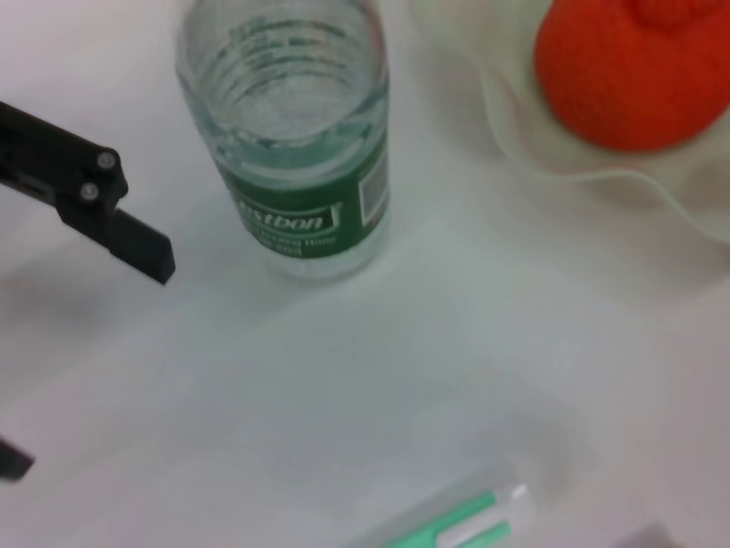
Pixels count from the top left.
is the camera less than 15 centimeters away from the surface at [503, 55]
no
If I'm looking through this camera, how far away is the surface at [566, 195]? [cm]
29.4
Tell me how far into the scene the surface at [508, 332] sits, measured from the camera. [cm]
27.1
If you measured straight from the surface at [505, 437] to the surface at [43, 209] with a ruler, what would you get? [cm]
21.2
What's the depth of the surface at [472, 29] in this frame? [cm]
30.4
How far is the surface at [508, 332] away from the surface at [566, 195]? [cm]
6.7
